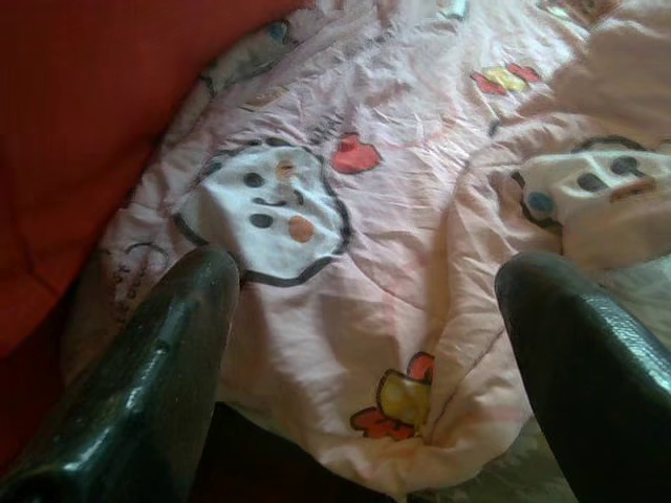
[INFO] the point at (x=409, y=339) z distance from camera: 12.9 inches.
[INFO] farthest of the point at (x=591, y=350) and the point at (x=649, y=209): The point at (x=649, y=209).
[INFO] farther from camera (the point at (x=304, y=348) vs the point at (x=216, y=70)): The point at (x=216, y=70).
[INFO] camera-to-point at (x=639, y=130) distance: 16.0 inches.
